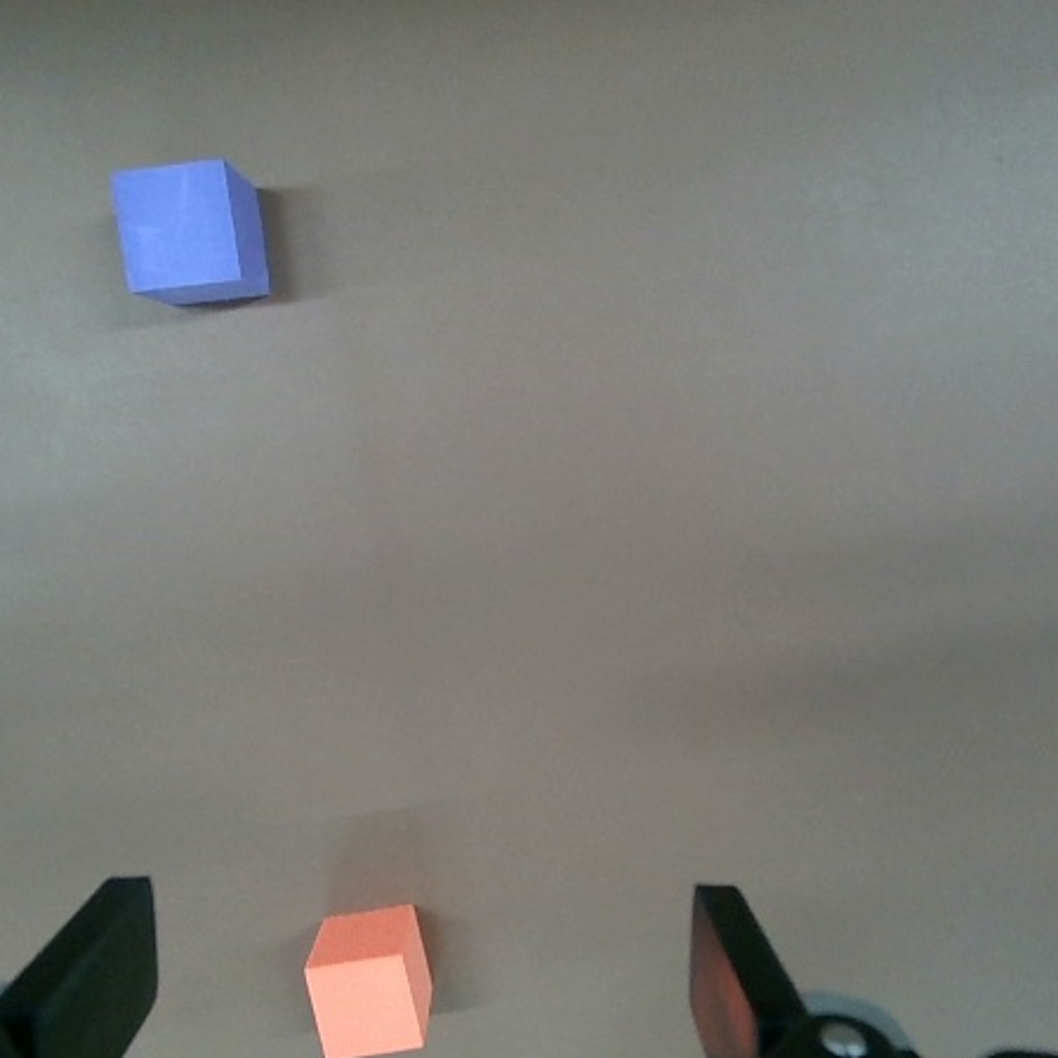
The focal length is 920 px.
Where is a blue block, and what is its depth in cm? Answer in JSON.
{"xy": [189, 217], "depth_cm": 45.9}
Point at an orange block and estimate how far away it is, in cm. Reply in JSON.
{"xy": [368, 964], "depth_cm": 53.7}
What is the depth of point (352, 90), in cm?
50.6
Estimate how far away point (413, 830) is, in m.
0.583
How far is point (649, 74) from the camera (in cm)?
50.2
